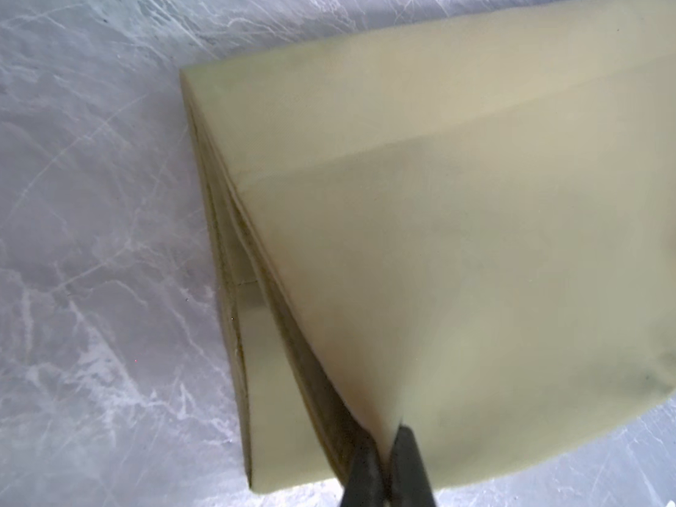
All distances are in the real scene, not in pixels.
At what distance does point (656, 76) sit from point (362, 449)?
0.284 metres

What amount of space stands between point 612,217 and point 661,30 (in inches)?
5.69

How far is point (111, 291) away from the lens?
165 millimetres

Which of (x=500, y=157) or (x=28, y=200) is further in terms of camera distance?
(x=500, y=157)

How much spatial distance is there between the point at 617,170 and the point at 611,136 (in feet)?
0.065

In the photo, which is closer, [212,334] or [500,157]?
[212,334]

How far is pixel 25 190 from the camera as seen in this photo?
15.9cm

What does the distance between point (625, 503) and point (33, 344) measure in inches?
11.81

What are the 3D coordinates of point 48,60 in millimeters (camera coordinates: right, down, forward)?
(-105, -67, 161)

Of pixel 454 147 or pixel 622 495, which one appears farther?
pixel 622 495

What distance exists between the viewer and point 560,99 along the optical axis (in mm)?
210

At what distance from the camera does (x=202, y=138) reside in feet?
0.565

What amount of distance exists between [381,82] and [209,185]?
88 mm

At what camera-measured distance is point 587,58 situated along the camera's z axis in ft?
0.718

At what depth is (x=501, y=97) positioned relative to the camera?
0.201 m

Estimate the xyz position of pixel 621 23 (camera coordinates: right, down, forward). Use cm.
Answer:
(18.0, -13.6, 22.9)

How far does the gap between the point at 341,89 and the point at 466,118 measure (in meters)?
0.064

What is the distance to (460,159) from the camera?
190 mm

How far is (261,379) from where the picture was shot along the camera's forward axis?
17.5 centimetres

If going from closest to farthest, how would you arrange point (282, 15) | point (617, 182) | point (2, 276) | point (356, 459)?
point (356, 459) < point (2, 276) < point (282, 15) < point (617, 182)

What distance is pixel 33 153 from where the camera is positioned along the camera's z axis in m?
0.160

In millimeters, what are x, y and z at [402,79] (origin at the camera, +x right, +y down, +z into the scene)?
(32, -79, 189)

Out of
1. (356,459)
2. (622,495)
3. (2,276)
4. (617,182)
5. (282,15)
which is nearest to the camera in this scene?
(356,459)
